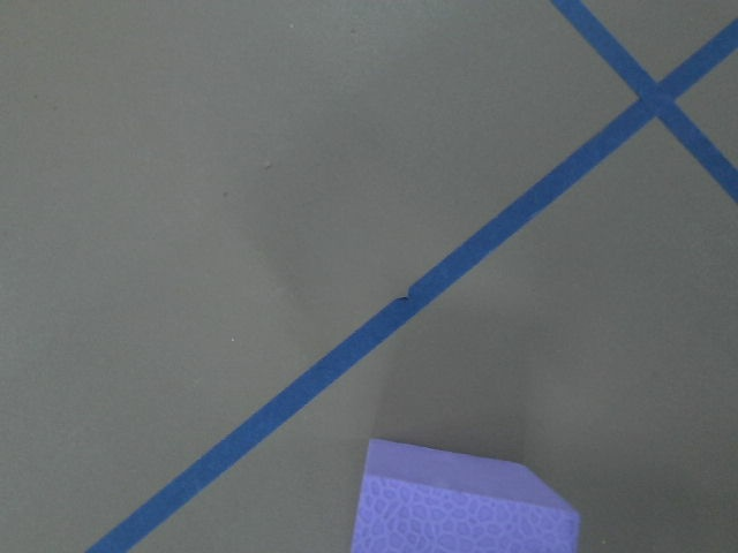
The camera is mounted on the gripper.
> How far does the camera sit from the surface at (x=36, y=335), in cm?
approx. 21.3 centimeters
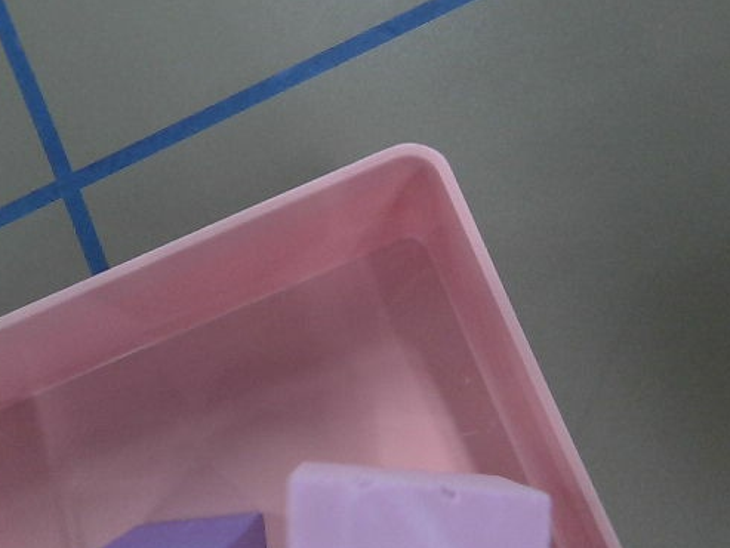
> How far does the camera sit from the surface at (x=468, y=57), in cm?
approx. 33.6 centimeters
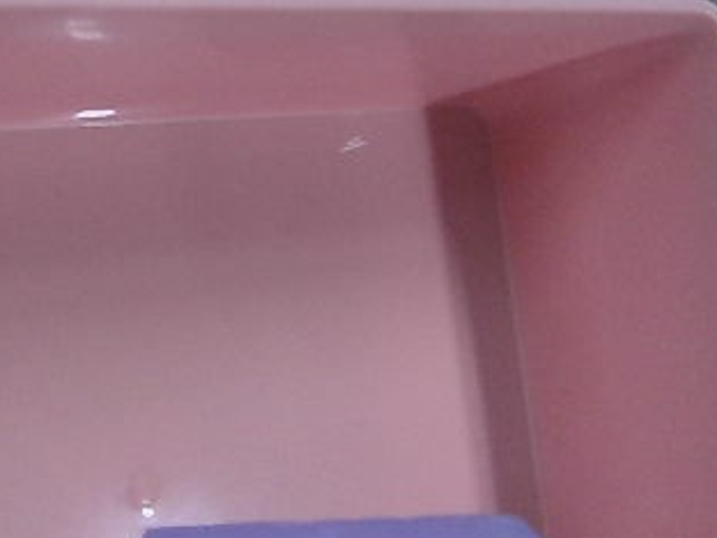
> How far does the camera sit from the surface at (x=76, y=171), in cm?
approx. 31.2 centimeters
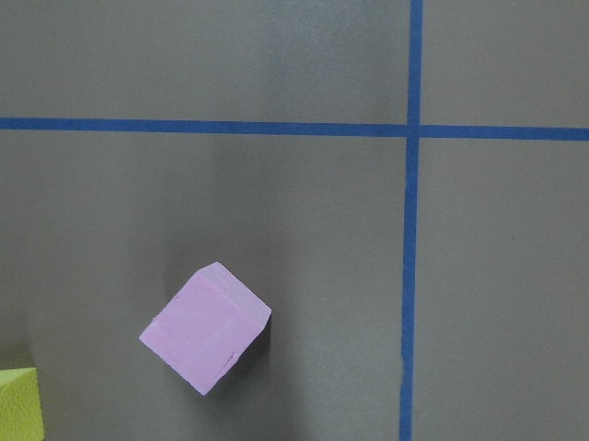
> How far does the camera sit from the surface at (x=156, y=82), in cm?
approx. 34.8 centimeters
